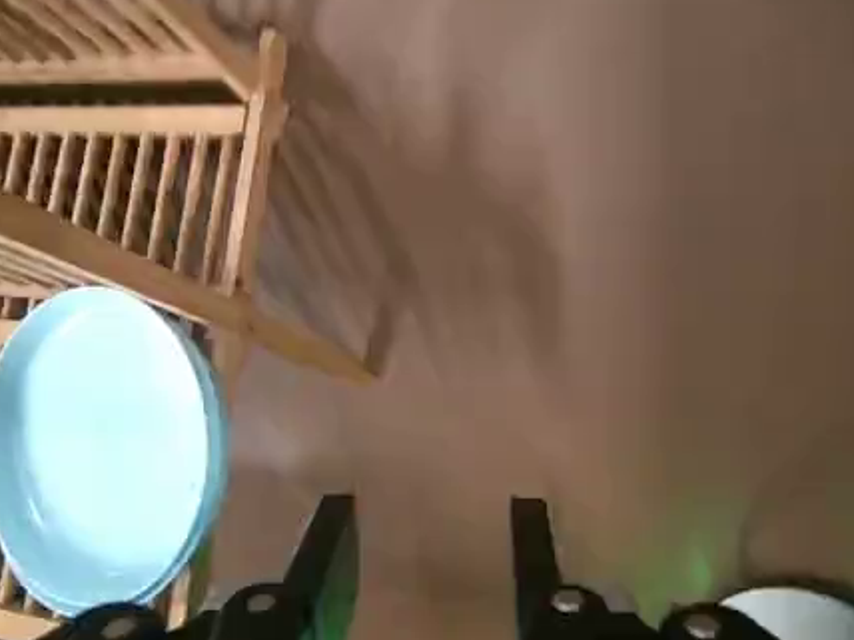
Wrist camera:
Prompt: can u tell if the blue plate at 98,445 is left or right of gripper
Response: left

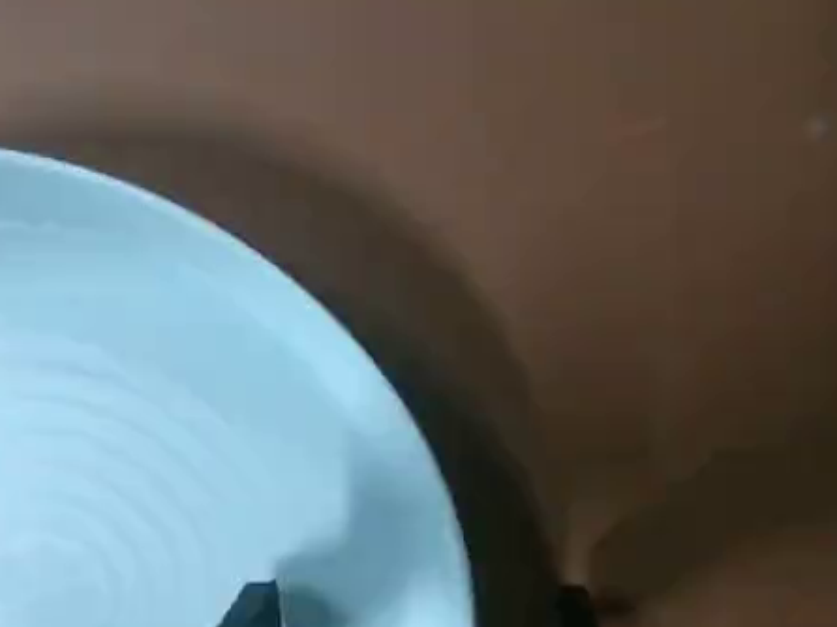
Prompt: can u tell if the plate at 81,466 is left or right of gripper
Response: left

